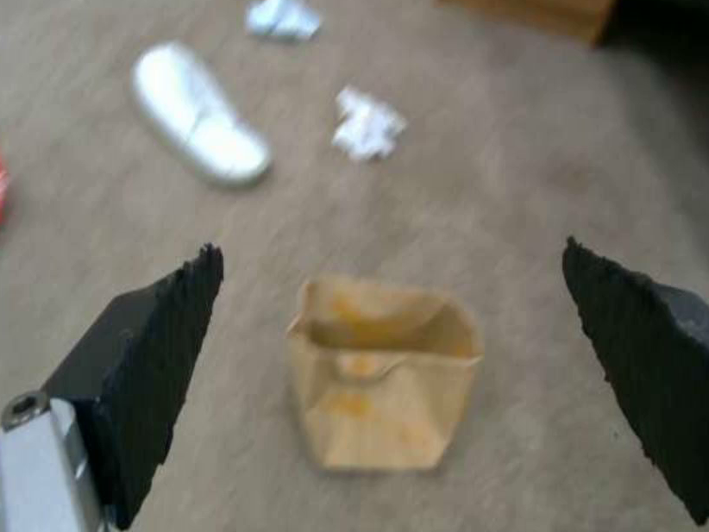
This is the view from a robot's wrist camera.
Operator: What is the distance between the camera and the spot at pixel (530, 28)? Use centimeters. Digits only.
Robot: 103.5
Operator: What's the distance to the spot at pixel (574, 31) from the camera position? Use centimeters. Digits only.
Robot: 103.2
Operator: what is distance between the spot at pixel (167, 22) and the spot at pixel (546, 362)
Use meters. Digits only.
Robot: 0.744
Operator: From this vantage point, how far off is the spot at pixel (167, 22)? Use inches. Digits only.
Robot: 29.8
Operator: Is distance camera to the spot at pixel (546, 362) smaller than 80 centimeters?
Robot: Yep.
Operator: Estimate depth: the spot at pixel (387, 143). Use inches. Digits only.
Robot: 25.6
